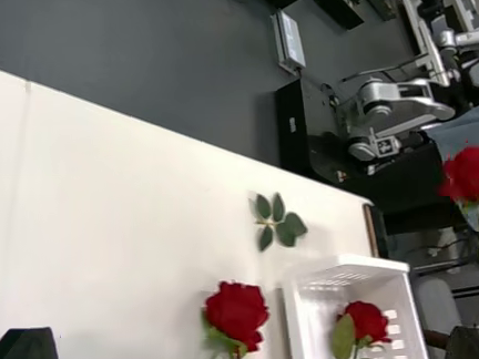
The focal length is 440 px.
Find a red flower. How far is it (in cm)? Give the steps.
Pixel: (235, 310)
Edge pixels: (225, 334), (258, 287)
Size in pixels = sqrt((258 - 225)**2 + (334 - 287)**2) = 57 px
Actual size ~ 6.5 cm
Distance = focal length * actual size / size in pixels = 440 * 6.5 / 57 = 50.2 cm
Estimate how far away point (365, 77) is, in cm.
385.1
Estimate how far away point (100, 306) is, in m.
0.438
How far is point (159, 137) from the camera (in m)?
0.597
